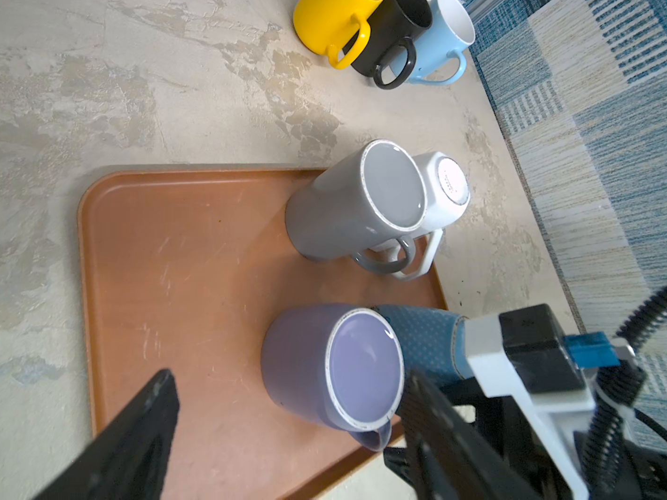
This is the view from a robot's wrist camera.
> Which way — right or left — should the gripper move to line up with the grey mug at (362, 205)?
right
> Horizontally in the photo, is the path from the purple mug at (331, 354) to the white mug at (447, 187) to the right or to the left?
right
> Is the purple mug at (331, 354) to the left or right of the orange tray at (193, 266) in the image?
right
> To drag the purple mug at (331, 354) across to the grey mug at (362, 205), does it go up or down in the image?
up
